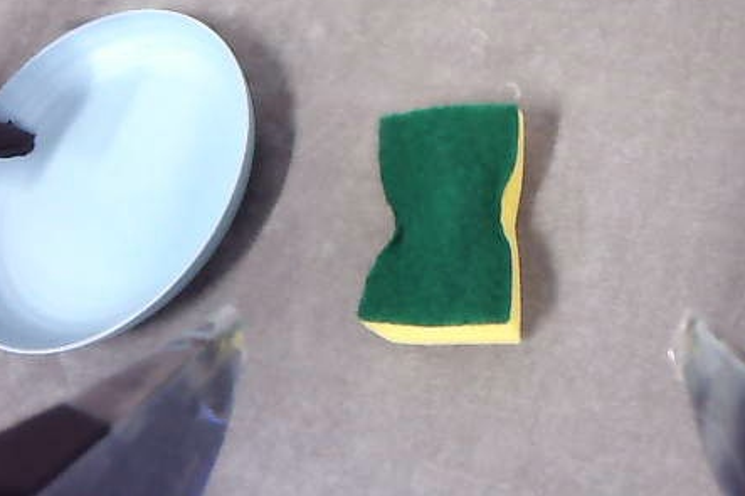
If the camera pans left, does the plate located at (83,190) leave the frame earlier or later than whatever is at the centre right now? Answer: later
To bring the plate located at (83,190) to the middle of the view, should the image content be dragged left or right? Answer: right
